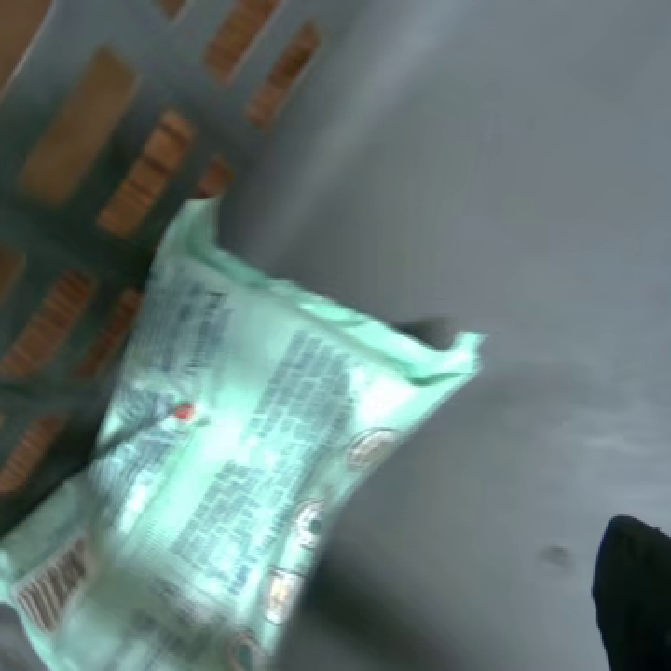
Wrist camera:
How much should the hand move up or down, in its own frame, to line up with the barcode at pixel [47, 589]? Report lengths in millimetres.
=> down: 49
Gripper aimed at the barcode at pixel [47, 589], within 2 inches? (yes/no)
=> no
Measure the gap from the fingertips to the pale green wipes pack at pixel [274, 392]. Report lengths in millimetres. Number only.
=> 37
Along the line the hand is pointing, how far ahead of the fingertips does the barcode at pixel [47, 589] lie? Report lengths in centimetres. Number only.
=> 3.5
